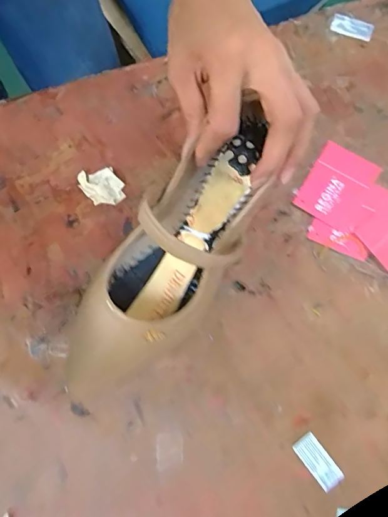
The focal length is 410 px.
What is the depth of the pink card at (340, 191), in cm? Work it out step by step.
Edge pixels: (315, 161), (384, 202)
True size ≈ 7.4 cm
Size in the image = sqrt((384 - 315)^2 + (202 - 161)^2) = 80 px
Distance = focal length * true size / size in the image = 410 * 7.4 / 80 = 37.9 cm
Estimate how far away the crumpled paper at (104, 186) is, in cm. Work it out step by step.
Edge pixels: (78, 184), (125, 184)
True size ≈ 4.3 cm
Size in the image = 125 - 78 = 47 px
Distance = focal length * true size / size in the image = 410 * 4.3 / 47 = 37.5 cm
